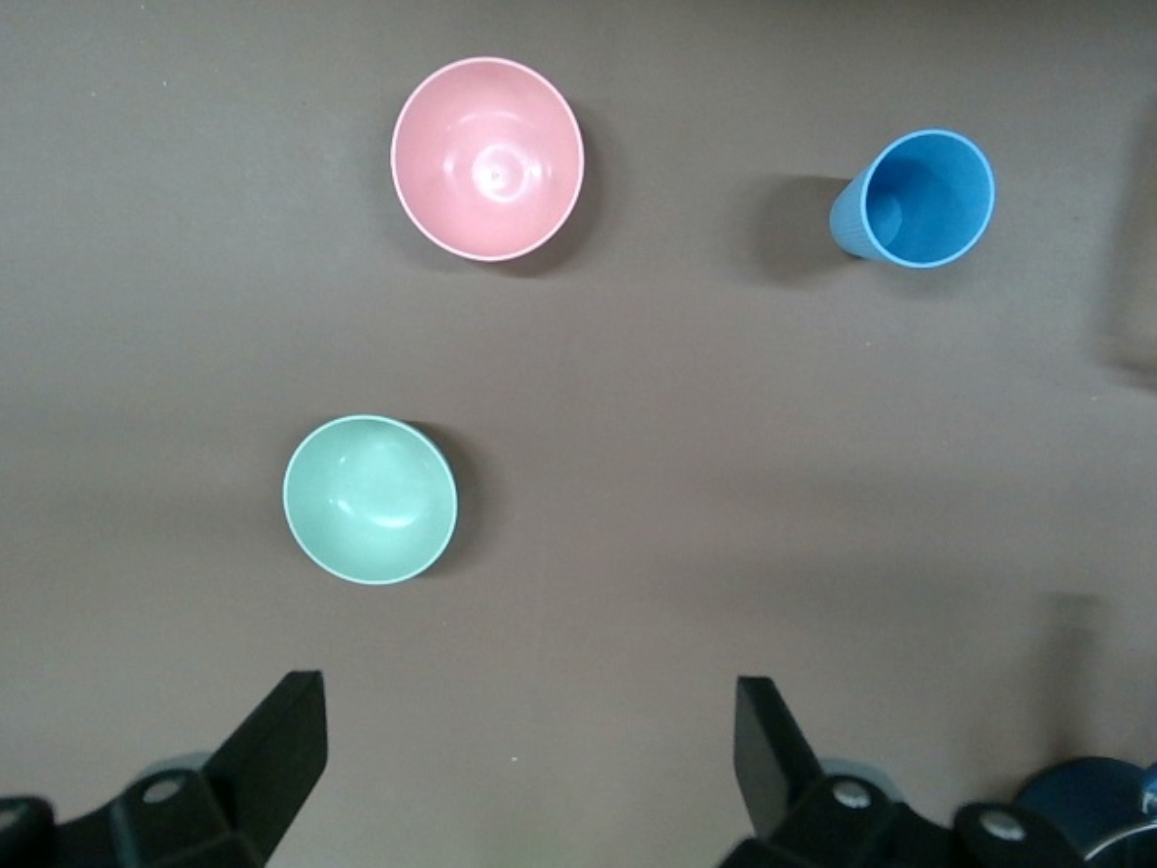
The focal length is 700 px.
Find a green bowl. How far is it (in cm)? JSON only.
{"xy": [371, 498], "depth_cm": 58.7}
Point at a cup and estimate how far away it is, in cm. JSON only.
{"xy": [917, 208], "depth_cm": 50.9}
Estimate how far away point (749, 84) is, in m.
0.52
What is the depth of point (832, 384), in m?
0.56
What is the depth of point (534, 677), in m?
0.62
